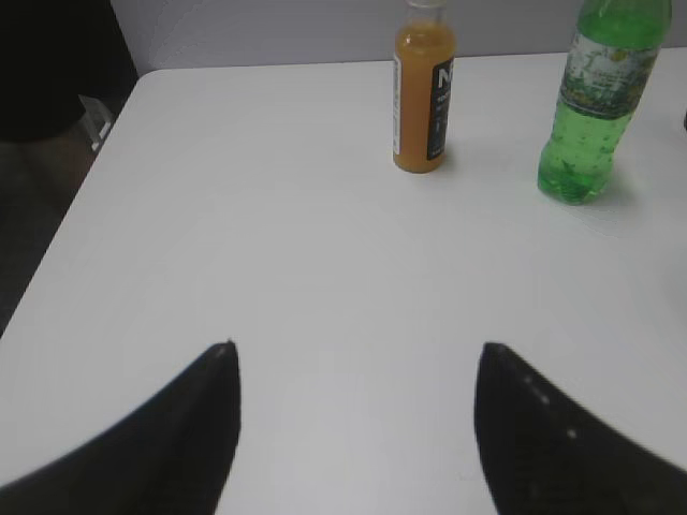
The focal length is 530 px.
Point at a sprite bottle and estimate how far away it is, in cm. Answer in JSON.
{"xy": [620, 32], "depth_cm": 34.4}
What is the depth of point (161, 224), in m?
0.453
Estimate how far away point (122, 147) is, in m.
0.528
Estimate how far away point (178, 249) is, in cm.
43.4
